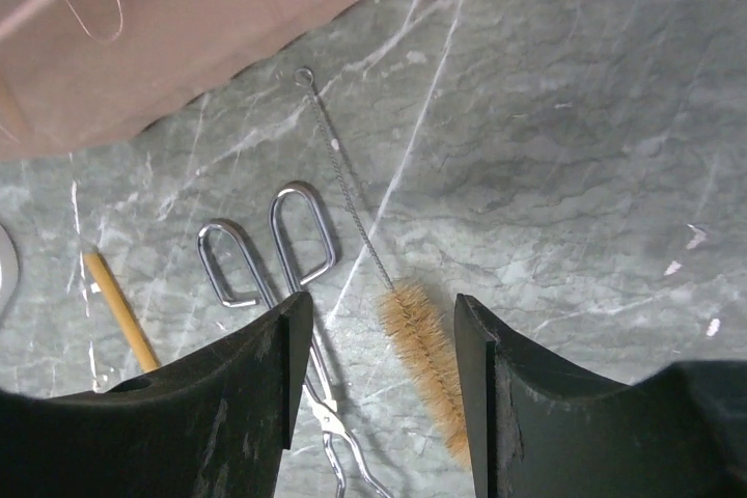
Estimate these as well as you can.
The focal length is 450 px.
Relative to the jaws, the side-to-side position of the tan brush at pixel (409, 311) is one centimetre right.
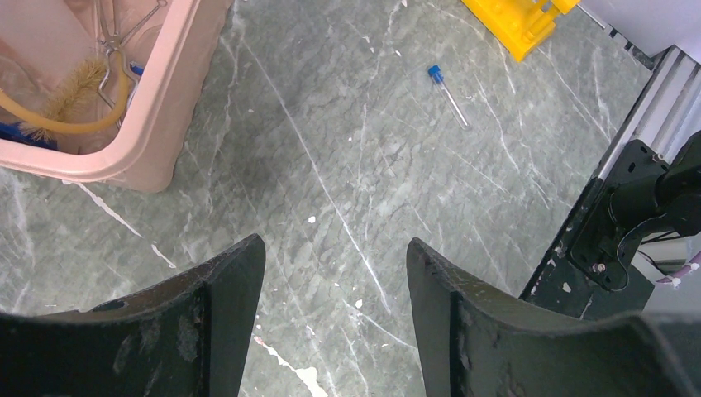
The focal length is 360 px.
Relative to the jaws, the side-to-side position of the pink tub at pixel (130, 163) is twelve centimetres left.
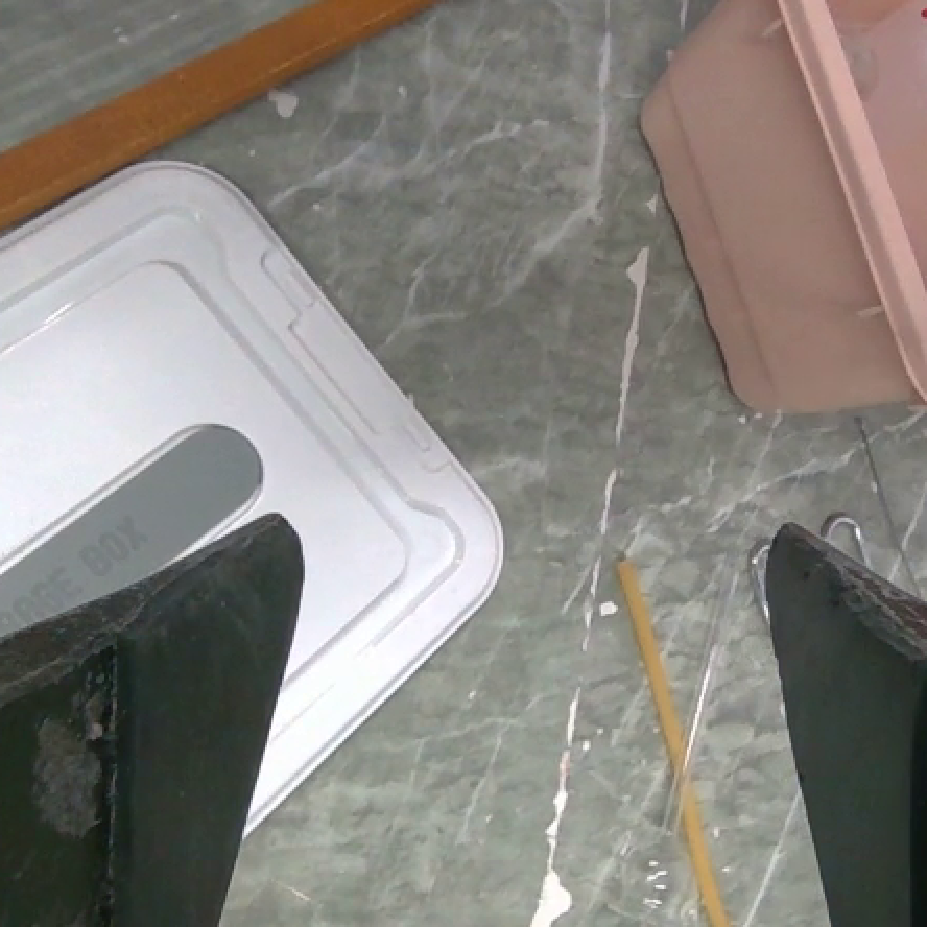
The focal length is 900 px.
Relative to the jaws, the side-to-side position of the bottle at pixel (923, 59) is seventeen centimetres right.
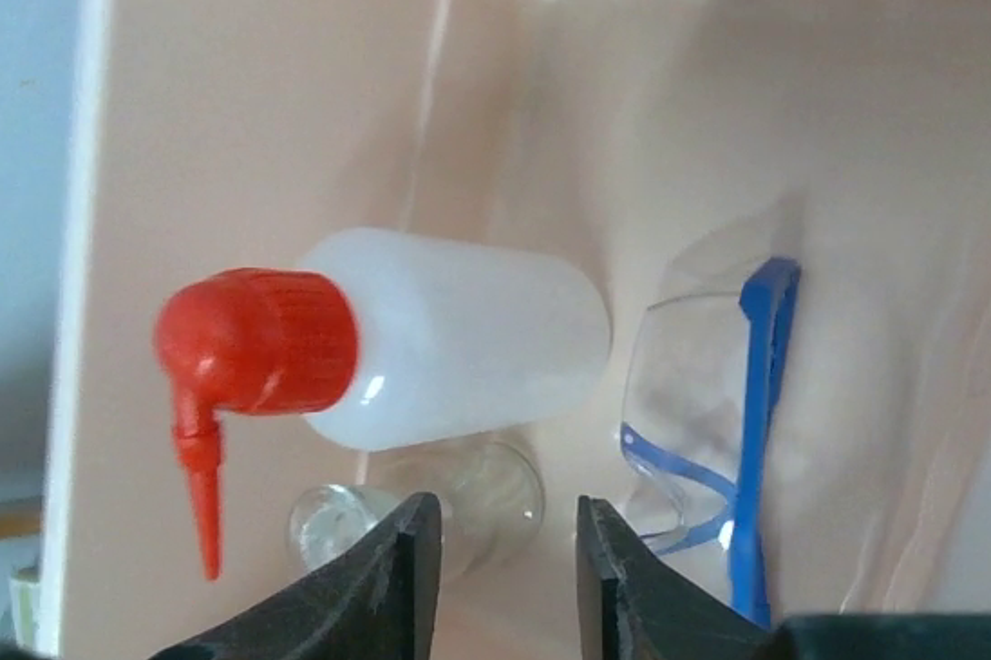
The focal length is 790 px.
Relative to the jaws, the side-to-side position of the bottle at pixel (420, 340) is two centimetres left.
